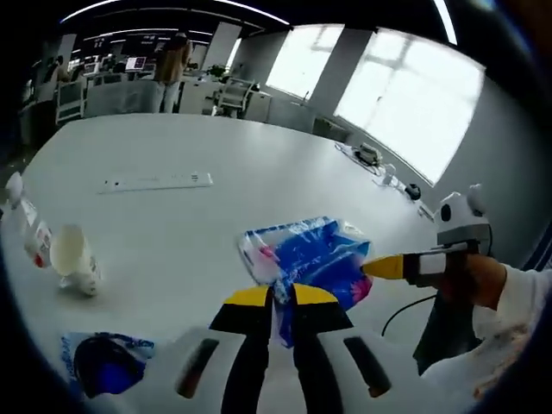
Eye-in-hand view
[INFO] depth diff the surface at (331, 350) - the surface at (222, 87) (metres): -2.42
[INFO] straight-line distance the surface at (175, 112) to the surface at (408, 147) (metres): 3.34
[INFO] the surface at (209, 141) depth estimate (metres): 0.57
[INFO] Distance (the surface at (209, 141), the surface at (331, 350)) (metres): 0.65
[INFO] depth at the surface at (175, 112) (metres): 2.28
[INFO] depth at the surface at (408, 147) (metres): 1.70
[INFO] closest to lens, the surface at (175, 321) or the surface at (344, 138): surface at (175, 321)
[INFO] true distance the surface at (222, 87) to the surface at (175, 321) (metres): 3.23
